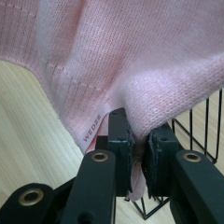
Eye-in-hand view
What depth does the camera see point x=128, y=146 at? about 7.7 cm
Measure how far point x=54, y=130 and point x=128, y=146 are from each other. about 30.8 cm
Estimate, in the real 3D scene, the distance from point x=105, y=160 to point x=81, y=121. about 9.6 cm
What's the camera depth reading for point x=40, y=122? about 37.2 cm
Give me the depth of point x=54, y=130. about 36.4 cm
